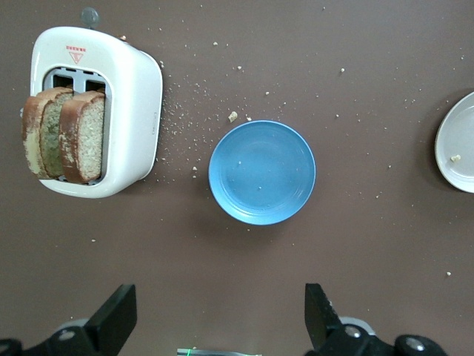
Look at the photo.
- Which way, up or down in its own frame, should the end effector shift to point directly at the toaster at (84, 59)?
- In the tool frame, pointing straight at the toaster at (84, 59) requires the gripper to move up.
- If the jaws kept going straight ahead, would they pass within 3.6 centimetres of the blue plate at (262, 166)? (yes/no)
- No
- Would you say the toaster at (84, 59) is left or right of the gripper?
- It's left for the toaster at (84, 59).
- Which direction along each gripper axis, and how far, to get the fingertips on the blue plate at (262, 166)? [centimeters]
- The gripper should go 5.3 centimetres to the right, 5.6 centimetres up and 38.7 centimetres forward.
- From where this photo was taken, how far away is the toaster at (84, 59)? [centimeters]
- It's roughly 35.4 centimetres from the lens.
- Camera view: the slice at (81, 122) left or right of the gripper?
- Left, no doubt.
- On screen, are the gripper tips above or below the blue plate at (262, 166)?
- In the shot, the gripper tips are below the blue plate at (262, 166).
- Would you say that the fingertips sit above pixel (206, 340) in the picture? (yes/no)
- Yes.
